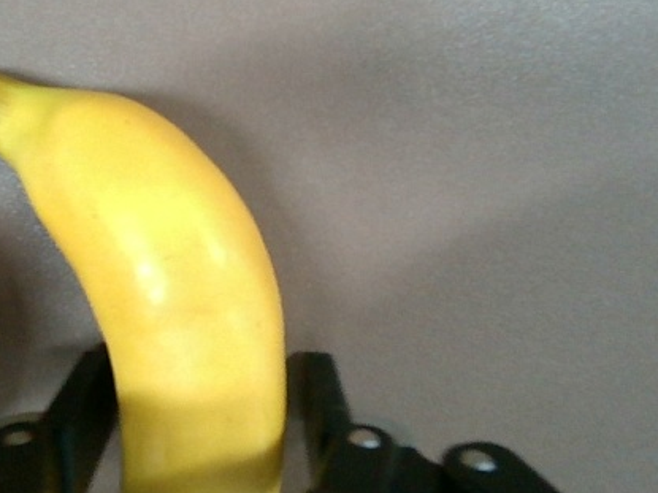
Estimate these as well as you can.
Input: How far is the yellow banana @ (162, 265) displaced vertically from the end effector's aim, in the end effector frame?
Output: 5 centimeters up
